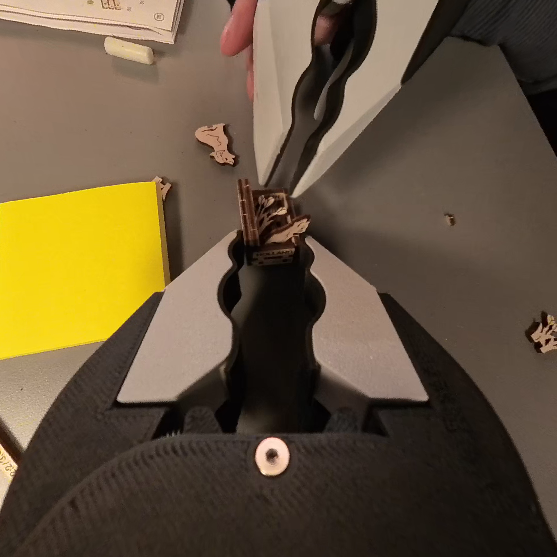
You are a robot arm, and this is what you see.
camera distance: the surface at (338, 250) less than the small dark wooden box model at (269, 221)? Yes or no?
no
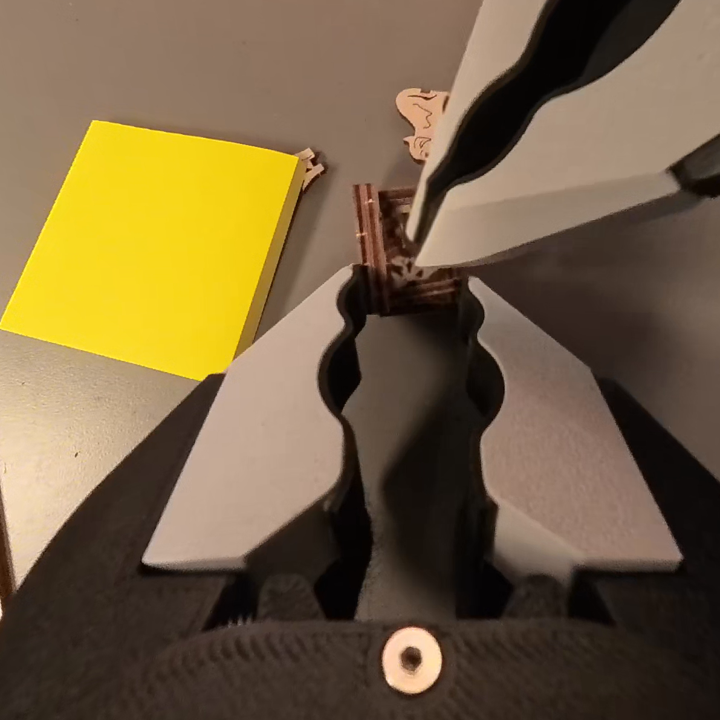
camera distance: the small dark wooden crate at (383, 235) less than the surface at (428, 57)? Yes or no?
yes
